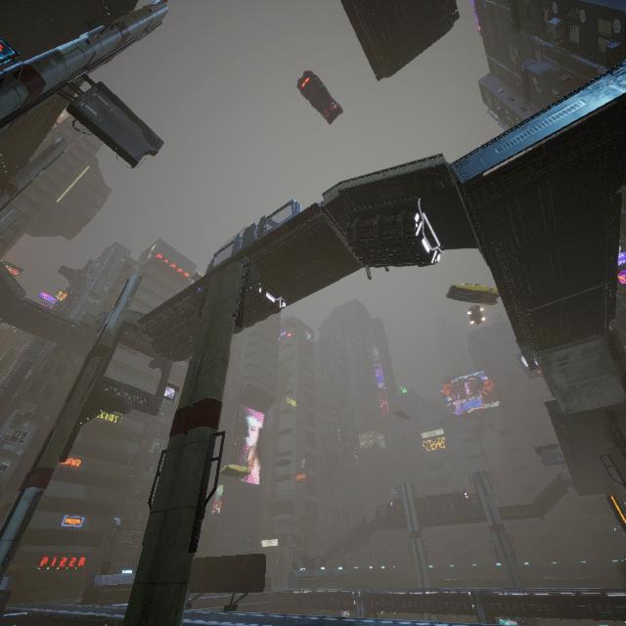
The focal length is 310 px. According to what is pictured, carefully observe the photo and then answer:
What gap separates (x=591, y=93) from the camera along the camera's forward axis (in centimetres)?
1083

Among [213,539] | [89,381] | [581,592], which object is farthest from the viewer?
[213,539]

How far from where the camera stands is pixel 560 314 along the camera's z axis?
1986 cm

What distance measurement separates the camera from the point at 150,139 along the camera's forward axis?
17.3m

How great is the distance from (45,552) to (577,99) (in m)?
57.1

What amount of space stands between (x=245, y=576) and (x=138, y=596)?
15933 mm

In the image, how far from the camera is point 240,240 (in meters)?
22.7

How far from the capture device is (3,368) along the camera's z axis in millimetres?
54781

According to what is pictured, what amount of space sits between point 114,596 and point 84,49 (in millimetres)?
42498

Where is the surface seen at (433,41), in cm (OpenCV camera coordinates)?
(809, -1817, 2095)

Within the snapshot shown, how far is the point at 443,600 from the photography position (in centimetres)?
3331

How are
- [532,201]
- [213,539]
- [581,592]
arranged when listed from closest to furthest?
[532,201] → [581,592] → [213,539]

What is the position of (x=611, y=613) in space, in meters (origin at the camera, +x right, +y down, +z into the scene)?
(25.30, 25.46, 26.50)

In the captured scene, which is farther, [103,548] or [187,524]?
[103,548]

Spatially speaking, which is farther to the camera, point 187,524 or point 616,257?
point 616,257

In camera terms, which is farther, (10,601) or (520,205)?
(10,601)

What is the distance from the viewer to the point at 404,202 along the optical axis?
579 inches

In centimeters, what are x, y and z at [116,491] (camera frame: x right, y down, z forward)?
(-2561, 2331, 4088)

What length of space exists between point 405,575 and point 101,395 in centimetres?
8350

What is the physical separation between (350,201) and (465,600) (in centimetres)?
4114

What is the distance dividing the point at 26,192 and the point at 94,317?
2876cm

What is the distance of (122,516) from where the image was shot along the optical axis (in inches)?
1690

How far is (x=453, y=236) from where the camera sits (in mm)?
15875
